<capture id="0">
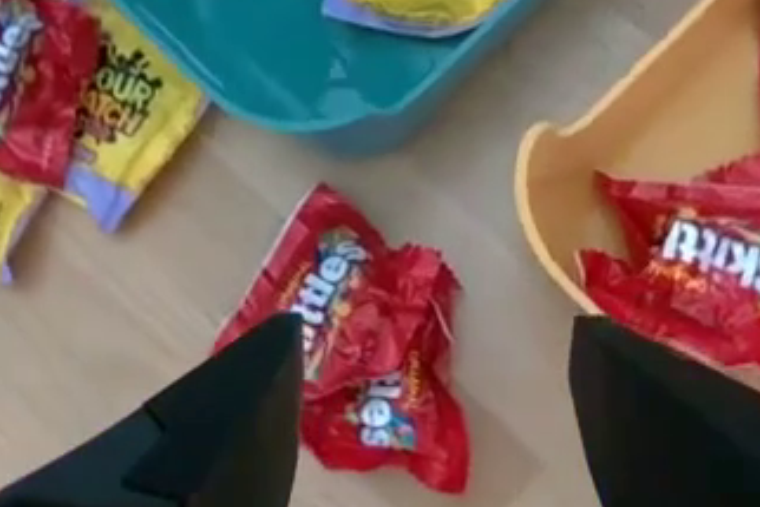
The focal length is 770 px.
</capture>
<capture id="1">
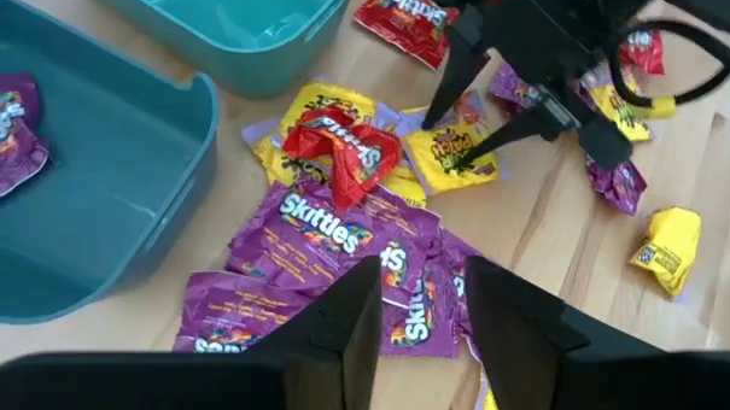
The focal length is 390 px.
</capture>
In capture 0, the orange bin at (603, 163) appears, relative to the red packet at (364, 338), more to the right.
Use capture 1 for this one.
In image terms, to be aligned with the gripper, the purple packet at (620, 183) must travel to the left.
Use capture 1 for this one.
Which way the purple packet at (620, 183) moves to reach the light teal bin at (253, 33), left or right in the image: left.
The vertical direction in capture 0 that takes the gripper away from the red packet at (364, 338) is up.
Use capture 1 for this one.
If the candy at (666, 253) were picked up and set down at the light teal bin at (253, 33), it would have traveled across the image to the left.
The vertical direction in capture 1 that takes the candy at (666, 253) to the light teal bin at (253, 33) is up.
